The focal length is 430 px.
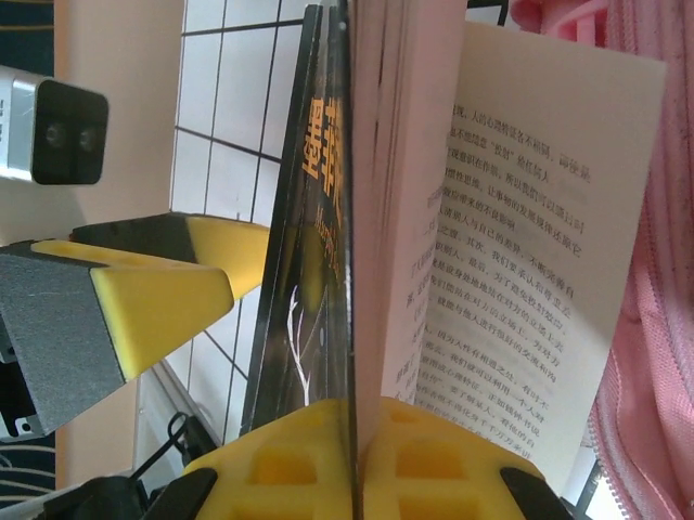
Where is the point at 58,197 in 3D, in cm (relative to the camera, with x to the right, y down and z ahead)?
(-12.5, -2.9, 18.4)

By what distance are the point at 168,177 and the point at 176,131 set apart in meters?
0.073

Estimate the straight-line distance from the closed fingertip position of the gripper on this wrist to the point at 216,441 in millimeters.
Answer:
423

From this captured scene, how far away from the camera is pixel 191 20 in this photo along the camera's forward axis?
0.452m

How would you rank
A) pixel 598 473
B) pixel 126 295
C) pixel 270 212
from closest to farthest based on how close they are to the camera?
pixel 126 295
pixel 598 473
pixel 270 212

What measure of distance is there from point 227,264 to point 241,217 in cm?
16.0

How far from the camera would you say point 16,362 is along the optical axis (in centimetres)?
13.5

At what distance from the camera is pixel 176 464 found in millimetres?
518

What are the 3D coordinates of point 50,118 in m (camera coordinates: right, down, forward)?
(-0.119, -0.059, 0.170)

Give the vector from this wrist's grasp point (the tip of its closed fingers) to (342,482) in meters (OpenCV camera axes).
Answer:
(-0.003, -0.004, -0.034)

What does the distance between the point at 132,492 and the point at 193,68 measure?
423mm

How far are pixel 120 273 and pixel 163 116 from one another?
47.7 centimetres

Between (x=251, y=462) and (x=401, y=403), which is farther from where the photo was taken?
(x=401, y=403)

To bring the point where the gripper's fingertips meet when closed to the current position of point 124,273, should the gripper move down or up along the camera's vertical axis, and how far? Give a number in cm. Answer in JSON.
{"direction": "up", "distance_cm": 3.2}

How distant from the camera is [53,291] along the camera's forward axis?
12.3cm

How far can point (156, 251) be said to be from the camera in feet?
0.740

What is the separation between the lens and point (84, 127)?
0.619ft

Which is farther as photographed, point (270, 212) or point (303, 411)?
point (270, 212)

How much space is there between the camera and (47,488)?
65.2 cm

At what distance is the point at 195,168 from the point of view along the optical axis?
1.509 ft

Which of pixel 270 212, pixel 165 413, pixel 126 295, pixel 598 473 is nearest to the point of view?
pixel 126 295

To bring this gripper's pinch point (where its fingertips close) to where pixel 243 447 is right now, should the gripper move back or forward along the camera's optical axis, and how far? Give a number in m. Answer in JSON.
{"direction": "back", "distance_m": 0.024}

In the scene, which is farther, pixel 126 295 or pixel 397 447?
pixel 126 295

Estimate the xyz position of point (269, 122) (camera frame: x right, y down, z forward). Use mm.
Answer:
(-62, -114, 343)

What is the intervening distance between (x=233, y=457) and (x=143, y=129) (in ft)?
1.831

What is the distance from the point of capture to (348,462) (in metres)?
0.064

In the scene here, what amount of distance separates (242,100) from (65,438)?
0.591 meters
